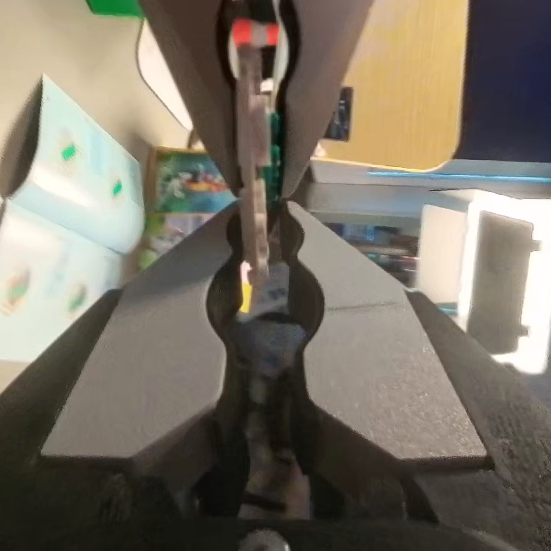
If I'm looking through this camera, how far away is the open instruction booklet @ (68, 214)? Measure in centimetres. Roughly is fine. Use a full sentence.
The distance from the camera to the open instruction booklet @ (68, 214) is 41 centimetres.

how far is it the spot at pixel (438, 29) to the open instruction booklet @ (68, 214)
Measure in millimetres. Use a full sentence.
The distance from the spot at pixel (438, 29) to the open instruction booklet @ (68, 214) is 497 millimetres.

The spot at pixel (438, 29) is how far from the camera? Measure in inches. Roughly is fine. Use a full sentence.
The spot at pixel (438, 29) has a depth from the camera of 22 inches.

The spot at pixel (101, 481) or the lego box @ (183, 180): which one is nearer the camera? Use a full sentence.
Between the spot at pixel (101, 481) and the lego box @ (183, 180), the one more in the foreground is the spot at pixel (101, 481).

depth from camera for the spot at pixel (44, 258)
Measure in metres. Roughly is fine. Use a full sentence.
In this image, the depth of the spot at pixel (44, 258) is roughly 0.40 metres.

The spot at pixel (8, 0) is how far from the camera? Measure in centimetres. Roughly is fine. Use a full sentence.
In camera coordinates, the spot at pixel (8, 0) has a depth of 33 centimetres.

